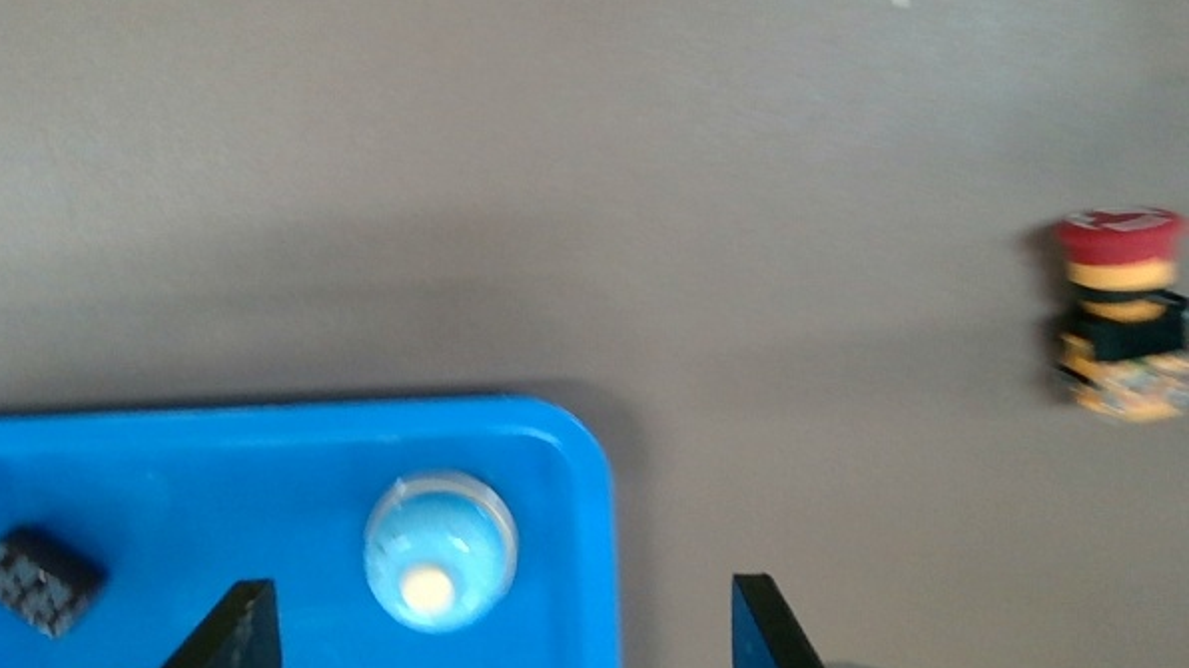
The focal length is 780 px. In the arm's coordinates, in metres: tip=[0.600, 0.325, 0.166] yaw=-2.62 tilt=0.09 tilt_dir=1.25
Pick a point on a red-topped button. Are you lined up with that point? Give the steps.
Red-topped button: at (1106, 236)
Where the gripper would land: (548, 402)
Gap right in the image: about 0.205 m
Gap up in the image: about 0.063 m
Image right, in the arm's axes = (cos(yaw), sin(yaw)) = (cos(-2.62), sin(-2.62)) = (-0.867, -0.498)
Image up, in the arm's axes = (-sin(yaw), cos(yaw)) = (0.498, -0.867)
Move = gap right * image right + gap up * image up = 0.205 * (-0.867, -0.498) + 0.063 * (0.498, -0.867) = (-0.146, -0.157) m
Target = tip + move = (0.600, 0.325) + (-0.146, -0.157) = (0.454, 0.168) m
Length of the move = sqrt((-0.146)^2 + (-0.157)^2) = 0.214 m
Lined up (within 0.02 m)? 0.214 >= 0.02, so no
